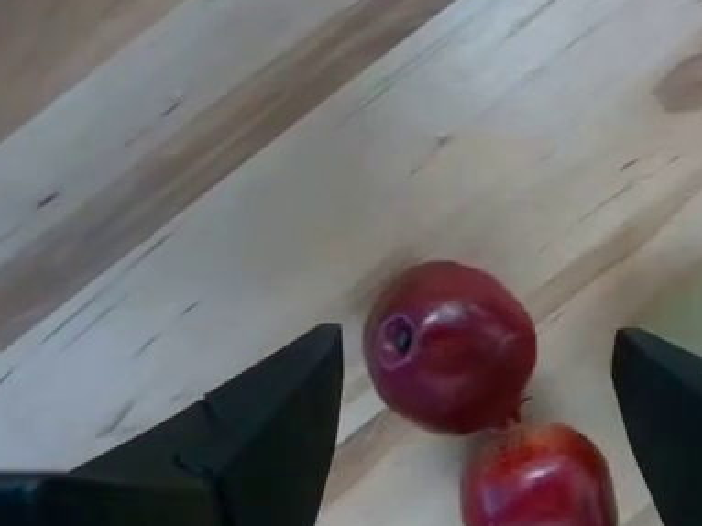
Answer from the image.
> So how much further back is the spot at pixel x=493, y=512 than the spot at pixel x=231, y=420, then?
Roughly 0.096 m
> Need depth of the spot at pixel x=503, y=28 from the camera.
Roughly 0.173 m
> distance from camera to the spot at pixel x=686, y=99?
Roughly 0.179 m
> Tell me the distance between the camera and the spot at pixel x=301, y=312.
Roughly 0.188 m
